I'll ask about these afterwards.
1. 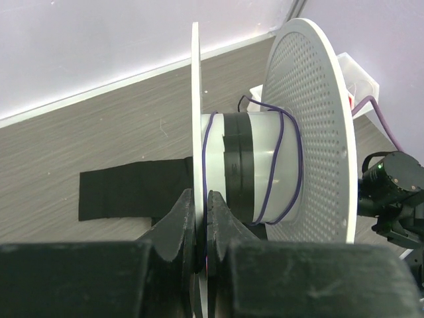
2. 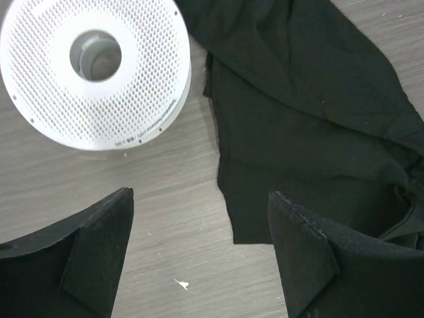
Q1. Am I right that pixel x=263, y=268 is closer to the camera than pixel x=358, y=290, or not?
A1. No.

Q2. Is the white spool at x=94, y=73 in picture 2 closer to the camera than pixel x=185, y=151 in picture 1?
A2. Yes.

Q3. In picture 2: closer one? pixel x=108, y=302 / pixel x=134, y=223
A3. Pixel x=108, y=302.

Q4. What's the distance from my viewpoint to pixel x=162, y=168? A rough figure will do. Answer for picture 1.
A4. About 0.66 m.

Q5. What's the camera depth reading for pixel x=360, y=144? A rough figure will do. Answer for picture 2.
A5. About 0.35 m.

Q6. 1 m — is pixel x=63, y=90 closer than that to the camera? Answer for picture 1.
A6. Yes.

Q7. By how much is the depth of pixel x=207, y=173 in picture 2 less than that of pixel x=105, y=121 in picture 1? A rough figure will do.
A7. 0.32 m.

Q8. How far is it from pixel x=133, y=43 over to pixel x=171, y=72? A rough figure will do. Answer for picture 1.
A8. About 0.14 m.

